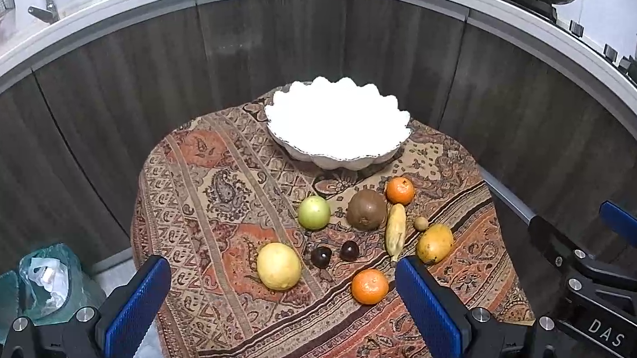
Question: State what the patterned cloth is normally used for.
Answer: It is normally used to cover and decorate a table.

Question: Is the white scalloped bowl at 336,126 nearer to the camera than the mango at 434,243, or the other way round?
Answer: The mango.

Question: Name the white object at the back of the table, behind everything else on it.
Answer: It is a white bowl with a scalloped rim.

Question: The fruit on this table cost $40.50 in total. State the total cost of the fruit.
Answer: The fruit cost $40.50 in total.

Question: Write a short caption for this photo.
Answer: A robot gripper reaches toward a table set with assorted fruit and a white dish.

